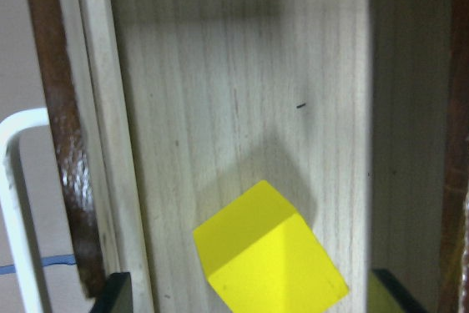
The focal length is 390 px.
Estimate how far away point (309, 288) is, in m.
0.17
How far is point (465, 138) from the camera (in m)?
0.13
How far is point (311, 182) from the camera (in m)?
0.22
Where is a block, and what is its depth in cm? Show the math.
Location: (264, 260)
Edges: (221, 298), (311, 231)
Size in pixels = √((311 - 221)² + (298 - 231)²) = 112 px
True size ≈ 4.8 cm
Distance from the camera = focal length × true size / size in pixels = 390 × 4.8 / 112 = 16.7 cm
